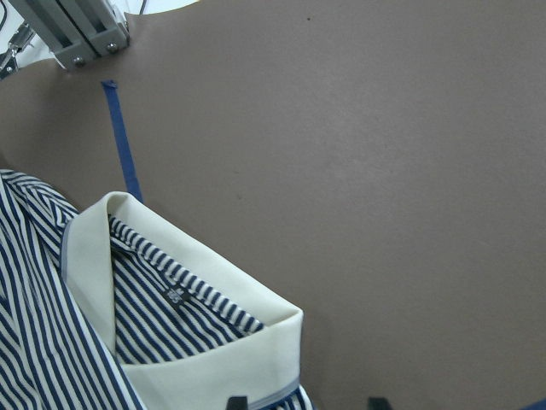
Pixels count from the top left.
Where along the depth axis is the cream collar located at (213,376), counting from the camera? Roughly 23.2 centimeters.
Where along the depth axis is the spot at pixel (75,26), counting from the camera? Roughly 33.0 centimeters.
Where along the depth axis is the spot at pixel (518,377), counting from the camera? Roughly 21.2 centimeters.
